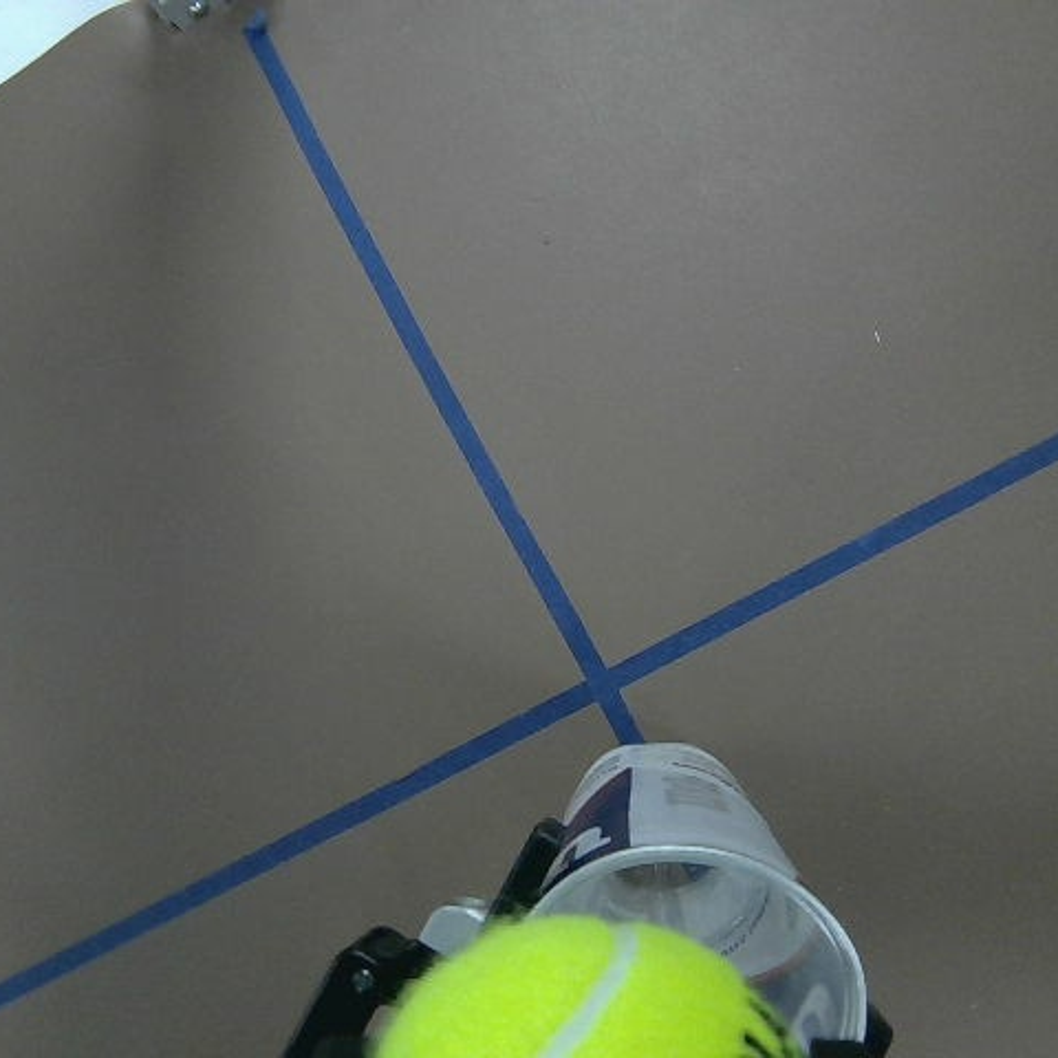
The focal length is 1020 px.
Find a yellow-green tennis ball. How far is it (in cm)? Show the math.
Pixel: (558, 986)
Edge pixels: (411, 987), (748, 987)
Span in the image = 748 - 411 = 337 px
Real span ≈ 5.2 cm
Distance = focal length × real span / span in the image = 1020 × 5.2 / 337 = 15.7 cm
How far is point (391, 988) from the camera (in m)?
0.23
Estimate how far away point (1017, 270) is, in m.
0.43
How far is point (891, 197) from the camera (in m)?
0.44
